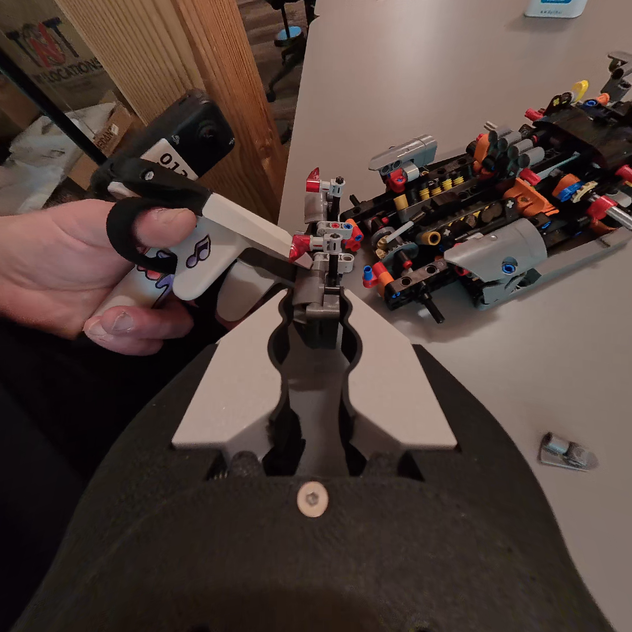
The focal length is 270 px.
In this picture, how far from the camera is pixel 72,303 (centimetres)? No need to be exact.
16 centimetres.
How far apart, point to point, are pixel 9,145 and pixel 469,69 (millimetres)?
2867 millimetres.
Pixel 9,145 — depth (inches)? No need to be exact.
71 inches.
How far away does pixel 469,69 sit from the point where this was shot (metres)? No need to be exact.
0.27 metres.
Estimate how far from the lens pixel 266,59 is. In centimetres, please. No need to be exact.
204 centimetres.
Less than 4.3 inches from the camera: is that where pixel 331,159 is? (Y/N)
N.
